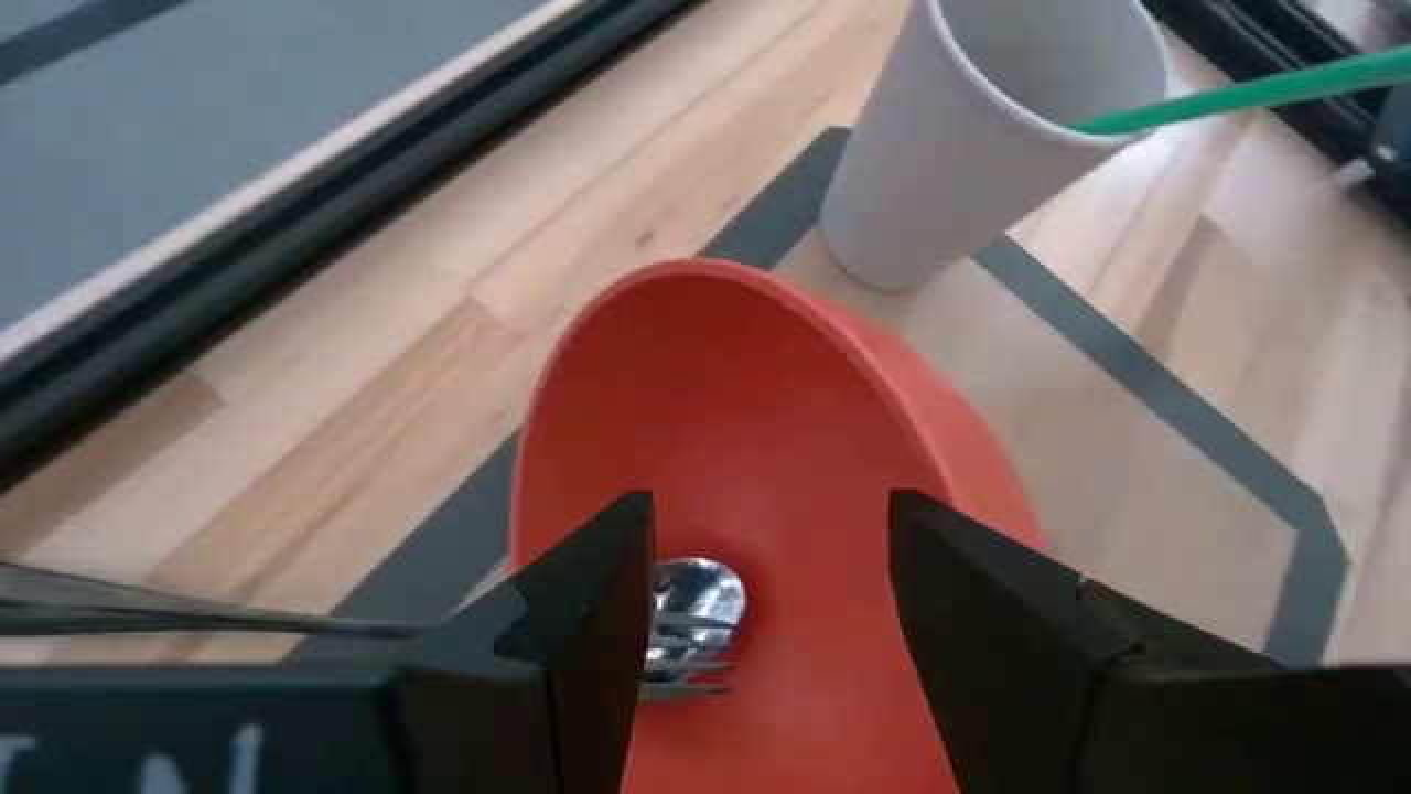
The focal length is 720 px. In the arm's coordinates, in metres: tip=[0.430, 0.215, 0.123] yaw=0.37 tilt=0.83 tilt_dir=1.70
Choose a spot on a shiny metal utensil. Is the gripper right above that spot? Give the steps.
Shiny metal utensil: pixel (695, 601)
Spot straight below the gripper: (661, 622)
Offset right in the image ≈ 0.010 m
Offset up in the image ≈ 0.006 m
Image right, in the arm's axes = (cos(yaw), sin(yaw)) = (cos(0.37), sin(0.37)) = (0.932, 0.362)
Image up, in the arm's axes = (-sin(yaw), cos(yaw)) = (-0.362, 0.932)
Move = offset right × image right + offset up × image up = 0.010 × (0.932, 0.362) + 0.006 × (-0.362, 0.932) = (0.007, 0.009) m
Goal = tip + move = (0.430, 0.215) + (0.007, 0.009) = (0.437, 0.224) m
Distance to move = √(0.007² + 0.009²) = 0.011 m
Lined up (within 0.02 m)? 0.011 < 0.02, so yes
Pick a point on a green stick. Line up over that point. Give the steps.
Green stick: pixel (1235, 93)
Spot straight below the gripper: (661, 622)
Offset right in the image ≈ 0.119 m
Offset up in the image ≈ 0.113 m
Image right, in the arm's axes = (cos(yaw), sin(yaw)) = (cos(0.37), sin(0.37)) = (0.932, 0.362)
Image up, in the arm's axes = (-sin(yaw), cos(yaw)) = (-0.362, 0.932)
Move = offset right × image right + offset up × image up = 0.119 × (0.932, 0.362) + 0.113 × (-0.362, 0.932) = (0.070, 0.148) m
Goal = tip + move = (0.430, 0.215) + (0.070, 0.148) = (0.500, 0.363) m
Distance to move = √(0.070² + 0.148²) = 0.164 m
Lined up before the move (within 0.02 m)? 0.164 ≥ 0.02, so no
